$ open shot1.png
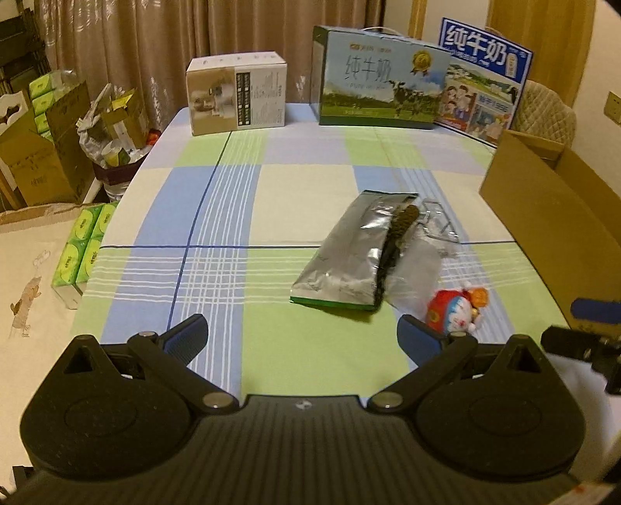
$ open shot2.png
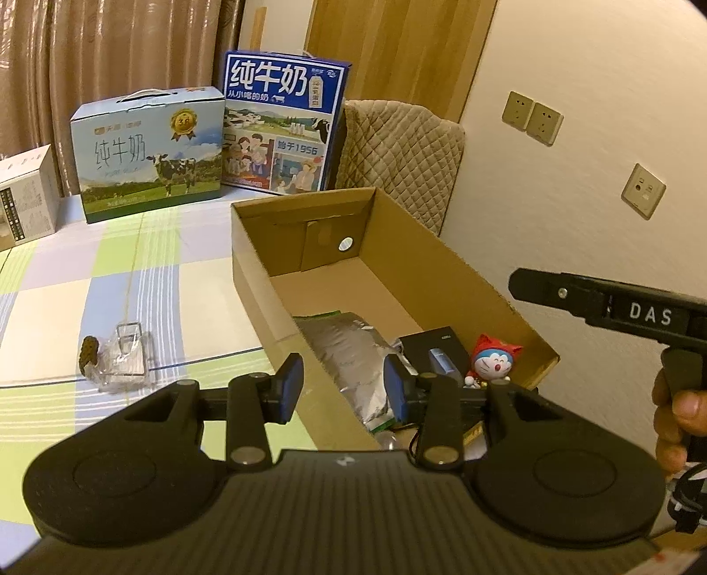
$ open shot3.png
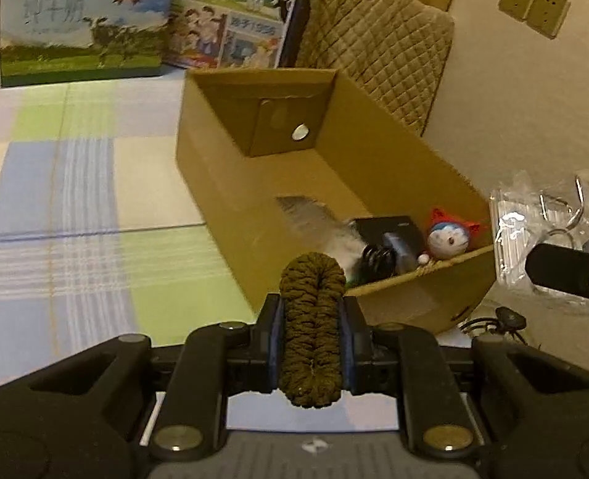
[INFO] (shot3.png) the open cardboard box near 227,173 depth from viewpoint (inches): 15.9
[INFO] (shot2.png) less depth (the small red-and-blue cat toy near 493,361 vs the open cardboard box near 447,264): small red-and-blue cat toy
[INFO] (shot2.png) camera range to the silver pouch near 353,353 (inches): 12.8
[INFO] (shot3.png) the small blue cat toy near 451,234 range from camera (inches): 15.9
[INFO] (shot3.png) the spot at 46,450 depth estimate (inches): 2.2
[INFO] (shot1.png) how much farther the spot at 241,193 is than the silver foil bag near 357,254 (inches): 4.9
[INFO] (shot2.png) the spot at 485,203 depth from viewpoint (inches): 33.2
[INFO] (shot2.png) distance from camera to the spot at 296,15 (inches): 21.7
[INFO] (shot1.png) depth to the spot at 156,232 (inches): 13.0
